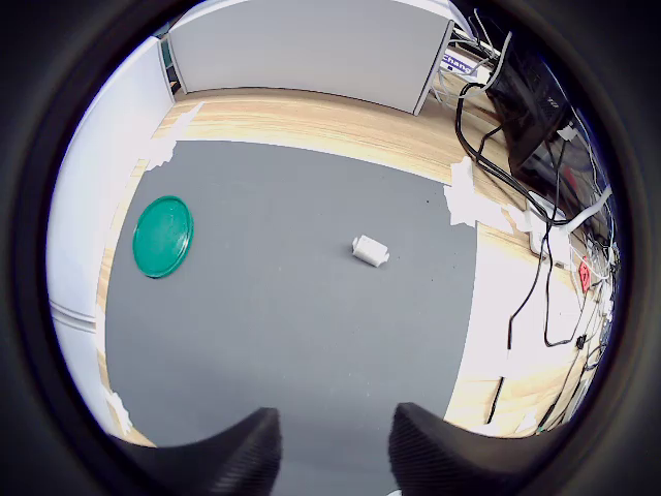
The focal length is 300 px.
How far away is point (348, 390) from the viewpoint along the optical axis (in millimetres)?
219

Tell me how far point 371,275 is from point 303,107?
0.676 feet

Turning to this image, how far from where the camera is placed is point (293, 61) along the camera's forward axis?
0.247 meters

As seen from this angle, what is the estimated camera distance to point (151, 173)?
10.49 inches

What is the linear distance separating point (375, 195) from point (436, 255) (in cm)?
7.9

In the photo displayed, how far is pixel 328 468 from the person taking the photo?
193mm

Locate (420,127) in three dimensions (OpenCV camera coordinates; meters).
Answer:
(0.102, -0.152, 0.297)

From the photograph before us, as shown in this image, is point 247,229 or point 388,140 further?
point 388,140

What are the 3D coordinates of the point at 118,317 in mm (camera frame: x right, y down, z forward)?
(-246, 70, 219)

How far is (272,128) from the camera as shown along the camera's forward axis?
0.286m

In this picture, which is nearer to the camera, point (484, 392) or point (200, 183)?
point (484, 392)

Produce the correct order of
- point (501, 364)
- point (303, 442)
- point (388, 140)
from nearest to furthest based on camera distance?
point (303, 442) → point (501, 364) → point (388, 140)

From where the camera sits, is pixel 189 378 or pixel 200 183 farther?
pixel 200 183

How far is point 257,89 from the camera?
12.04 inches

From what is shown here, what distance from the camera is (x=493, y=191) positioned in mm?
279

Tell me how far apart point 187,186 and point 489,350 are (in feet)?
1.154

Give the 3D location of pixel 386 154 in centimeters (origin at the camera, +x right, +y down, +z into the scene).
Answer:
(5.5, -10.5, 28.2)

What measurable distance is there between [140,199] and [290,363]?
0.817ft

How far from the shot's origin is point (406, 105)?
291 mm

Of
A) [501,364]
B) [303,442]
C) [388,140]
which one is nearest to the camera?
[303,442]

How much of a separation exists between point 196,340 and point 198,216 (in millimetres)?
118

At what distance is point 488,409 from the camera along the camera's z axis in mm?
213

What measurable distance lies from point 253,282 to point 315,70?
9.40 inches
